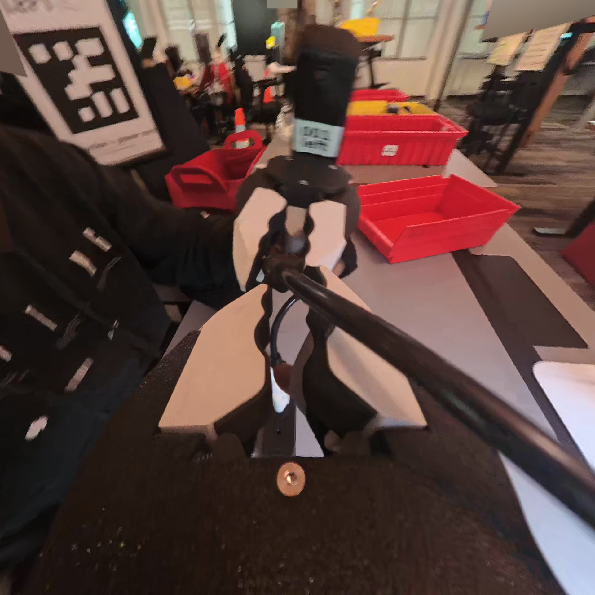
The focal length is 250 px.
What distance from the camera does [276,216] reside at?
182 mm

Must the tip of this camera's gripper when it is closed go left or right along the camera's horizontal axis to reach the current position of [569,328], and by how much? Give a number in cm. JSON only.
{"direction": "right", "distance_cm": 47.5}

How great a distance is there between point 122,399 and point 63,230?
23.1 cm

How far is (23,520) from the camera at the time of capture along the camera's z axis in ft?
0.88

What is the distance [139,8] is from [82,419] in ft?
23.68

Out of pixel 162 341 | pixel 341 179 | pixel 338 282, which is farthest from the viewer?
pixel 162 341

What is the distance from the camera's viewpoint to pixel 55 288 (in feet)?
0.94

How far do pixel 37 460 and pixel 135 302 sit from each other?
0.667 ft

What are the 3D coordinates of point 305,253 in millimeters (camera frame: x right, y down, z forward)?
(5, -28, 158)

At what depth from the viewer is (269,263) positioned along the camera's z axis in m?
0.14

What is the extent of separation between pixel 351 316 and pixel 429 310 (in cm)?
46.4

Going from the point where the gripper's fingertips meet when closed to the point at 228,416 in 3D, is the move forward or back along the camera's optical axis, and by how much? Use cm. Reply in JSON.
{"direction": "back", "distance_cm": 8.0}

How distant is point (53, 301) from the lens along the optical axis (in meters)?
0.28

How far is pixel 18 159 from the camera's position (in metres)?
0.27

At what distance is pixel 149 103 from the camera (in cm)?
59.6

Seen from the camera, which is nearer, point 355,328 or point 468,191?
point 355,328

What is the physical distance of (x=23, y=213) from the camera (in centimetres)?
27.0

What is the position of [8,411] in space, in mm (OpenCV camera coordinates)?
(-277, 109, 240)

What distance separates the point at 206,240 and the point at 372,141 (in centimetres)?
69.2

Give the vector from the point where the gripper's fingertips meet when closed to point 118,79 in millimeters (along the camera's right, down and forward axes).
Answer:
(-384, -464, 394)

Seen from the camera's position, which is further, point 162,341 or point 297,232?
point 162,341

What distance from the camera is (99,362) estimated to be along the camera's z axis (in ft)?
1.05

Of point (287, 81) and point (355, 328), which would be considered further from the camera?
point (287, 81)

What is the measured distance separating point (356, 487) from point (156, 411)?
5.3 cm

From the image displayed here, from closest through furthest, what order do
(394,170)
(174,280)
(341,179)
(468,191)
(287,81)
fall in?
(341,179)
(174,280)
(468,191)
(394,170)
(287,81)

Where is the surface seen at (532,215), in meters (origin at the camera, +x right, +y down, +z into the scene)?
(2.069, -0.722, 2.200)

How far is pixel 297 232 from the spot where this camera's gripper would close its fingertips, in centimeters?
9.2
